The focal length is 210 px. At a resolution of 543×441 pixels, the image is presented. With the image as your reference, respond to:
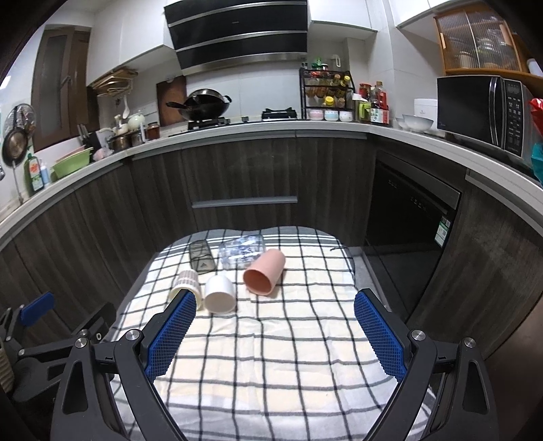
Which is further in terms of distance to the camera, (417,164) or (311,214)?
(311,214)

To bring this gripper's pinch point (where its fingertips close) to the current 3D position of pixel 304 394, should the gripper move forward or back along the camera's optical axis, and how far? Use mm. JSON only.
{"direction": "forward", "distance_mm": 133}

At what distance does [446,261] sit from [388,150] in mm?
547

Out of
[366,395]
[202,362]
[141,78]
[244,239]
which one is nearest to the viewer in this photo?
[366,395]

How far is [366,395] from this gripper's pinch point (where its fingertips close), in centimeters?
29.5

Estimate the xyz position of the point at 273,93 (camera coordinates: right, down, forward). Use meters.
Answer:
(-0.010, -1.011, 1.265)

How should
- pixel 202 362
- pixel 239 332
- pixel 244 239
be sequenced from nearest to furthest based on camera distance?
pixel 202 362 → pixel 239 332 → pixel 244 239

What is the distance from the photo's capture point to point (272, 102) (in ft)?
4.275

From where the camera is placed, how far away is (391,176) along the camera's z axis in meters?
0.774

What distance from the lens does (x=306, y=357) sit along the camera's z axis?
32.4 centimetres

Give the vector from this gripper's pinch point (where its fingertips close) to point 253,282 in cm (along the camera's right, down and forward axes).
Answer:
(-5.2, 7.7, 34.7)

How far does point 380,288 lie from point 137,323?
1.043 metres

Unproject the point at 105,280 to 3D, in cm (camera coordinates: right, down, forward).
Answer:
(-87.5, 24.2, 79.8)

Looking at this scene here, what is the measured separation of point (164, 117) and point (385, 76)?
160.6cm

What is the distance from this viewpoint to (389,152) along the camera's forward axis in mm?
771

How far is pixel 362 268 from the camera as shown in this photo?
1.183 m

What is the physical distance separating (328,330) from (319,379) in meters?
0.107

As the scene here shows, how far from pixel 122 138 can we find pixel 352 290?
1.836 meters

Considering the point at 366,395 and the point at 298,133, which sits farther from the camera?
the point at 298,133

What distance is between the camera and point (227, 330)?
0.383m

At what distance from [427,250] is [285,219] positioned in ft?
2.494

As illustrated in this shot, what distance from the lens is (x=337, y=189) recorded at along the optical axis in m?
1.055

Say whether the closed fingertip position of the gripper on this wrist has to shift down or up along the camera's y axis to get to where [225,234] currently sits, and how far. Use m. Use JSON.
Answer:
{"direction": "up", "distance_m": 0.033}

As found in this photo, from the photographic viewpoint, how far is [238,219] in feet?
3.827

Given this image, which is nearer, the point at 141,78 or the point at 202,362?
the point at 202,362

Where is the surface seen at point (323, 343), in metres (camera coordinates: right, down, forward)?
(0.091, 0.208, 0.346)

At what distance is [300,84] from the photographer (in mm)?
1175
